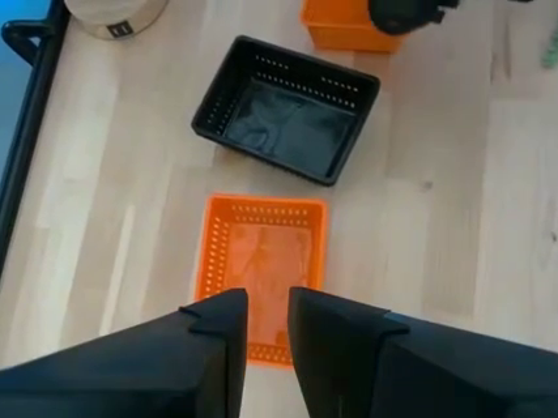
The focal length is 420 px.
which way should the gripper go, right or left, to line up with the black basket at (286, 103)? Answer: Right
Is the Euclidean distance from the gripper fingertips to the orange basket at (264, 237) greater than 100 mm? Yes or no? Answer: Yes
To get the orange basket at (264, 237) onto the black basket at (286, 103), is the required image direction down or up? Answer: Up
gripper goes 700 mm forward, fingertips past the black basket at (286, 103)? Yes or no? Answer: Yes
